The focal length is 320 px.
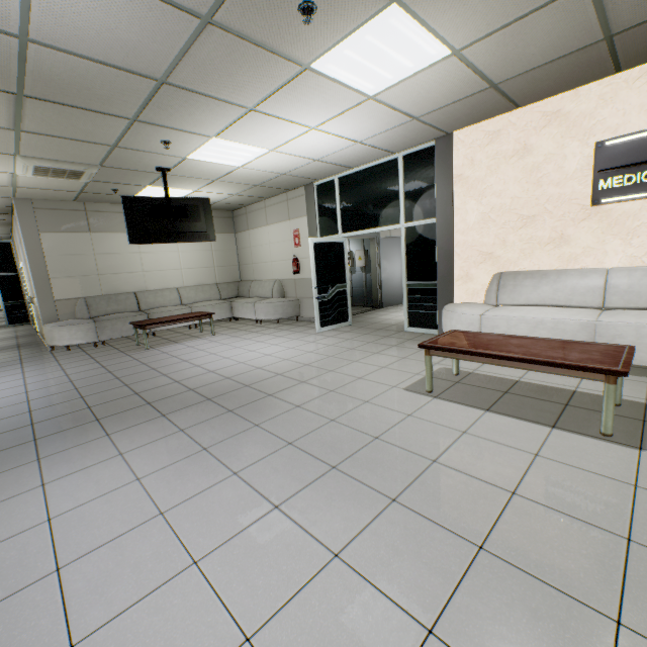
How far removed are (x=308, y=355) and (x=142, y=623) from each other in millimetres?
3978

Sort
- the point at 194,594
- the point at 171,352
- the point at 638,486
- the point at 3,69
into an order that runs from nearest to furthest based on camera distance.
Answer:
the point at 194,594
the point at 638,486
the point at 3,69
the point at 171,352

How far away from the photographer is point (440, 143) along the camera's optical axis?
5.22 m

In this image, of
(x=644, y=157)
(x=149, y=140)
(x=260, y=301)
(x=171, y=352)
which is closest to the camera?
(x=644, y=157)

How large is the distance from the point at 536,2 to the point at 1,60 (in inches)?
171

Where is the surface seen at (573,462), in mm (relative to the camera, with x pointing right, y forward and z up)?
(1660, 2146, -922)

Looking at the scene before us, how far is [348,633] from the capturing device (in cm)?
126

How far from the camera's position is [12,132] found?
3.95 metres

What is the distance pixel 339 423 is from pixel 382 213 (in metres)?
4.69

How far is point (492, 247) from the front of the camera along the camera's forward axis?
4.97 m

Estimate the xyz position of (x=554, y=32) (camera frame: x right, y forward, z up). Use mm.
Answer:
(2065, 2893, 2599)

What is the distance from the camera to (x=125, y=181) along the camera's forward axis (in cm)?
623

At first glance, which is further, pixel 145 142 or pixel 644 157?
pixel 145 142

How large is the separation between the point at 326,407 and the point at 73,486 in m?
2.07

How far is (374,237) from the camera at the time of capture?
9.21 metres

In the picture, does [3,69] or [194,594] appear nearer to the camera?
[194,594]

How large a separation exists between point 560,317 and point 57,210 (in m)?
9.72

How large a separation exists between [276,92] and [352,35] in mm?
1087

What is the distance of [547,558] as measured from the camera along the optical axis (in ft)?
4.92

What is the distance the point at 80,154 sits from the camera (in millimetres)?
4750

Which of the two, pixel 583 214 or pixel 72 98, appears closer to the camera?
pixel 72 98

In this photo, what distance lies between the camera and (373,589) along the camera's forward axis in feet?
4.66

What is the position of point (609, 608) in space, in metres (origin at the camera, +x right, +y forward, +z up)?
(1.13, 1.28, -1.12)
